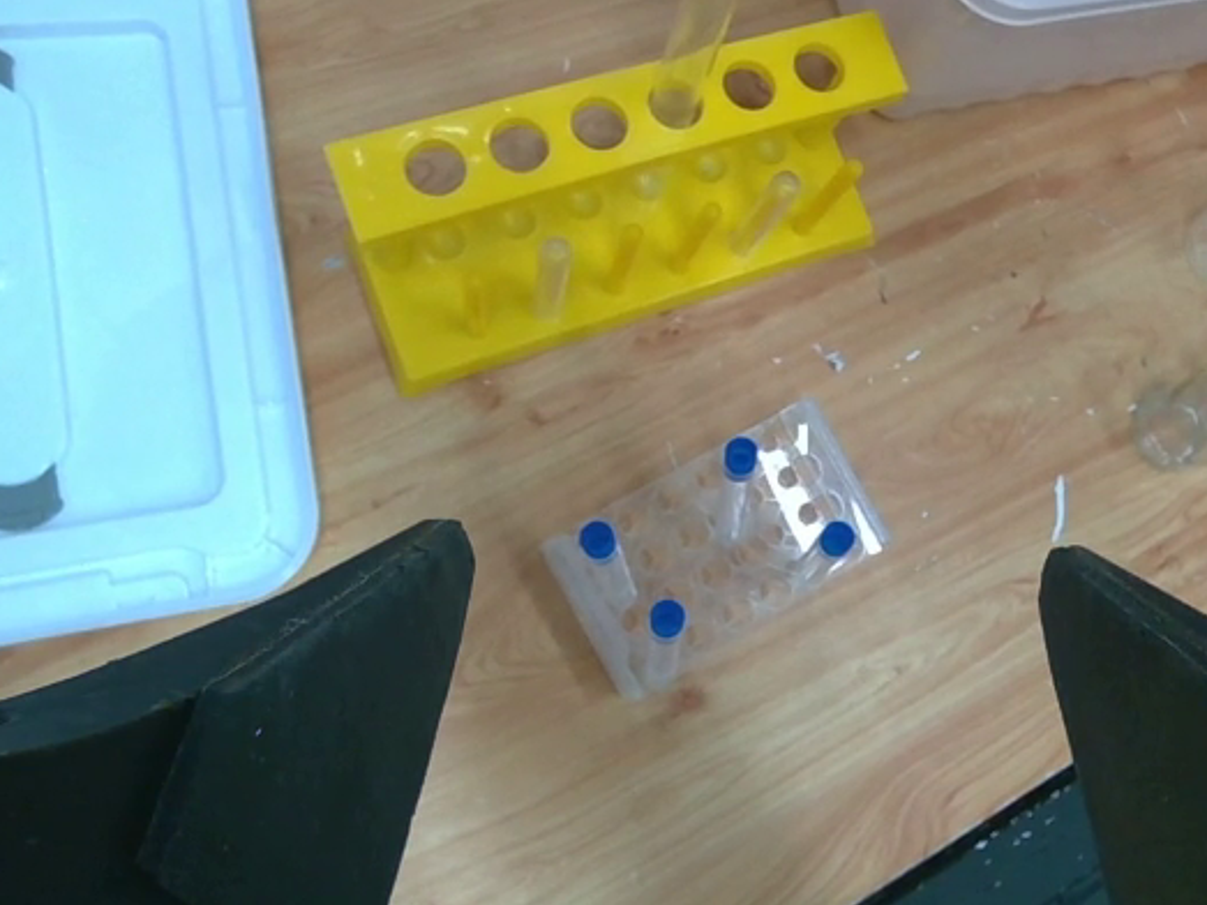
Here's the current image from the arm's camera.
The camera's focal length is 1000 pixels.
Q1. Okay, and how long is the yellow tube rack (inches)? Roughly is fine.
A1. 9 inches

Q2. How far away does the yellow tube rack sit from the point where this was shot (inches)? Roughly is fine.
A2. 14 inches

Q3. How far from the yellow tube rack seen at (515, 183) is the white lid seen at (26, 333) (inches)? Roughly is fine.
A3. 8 inches

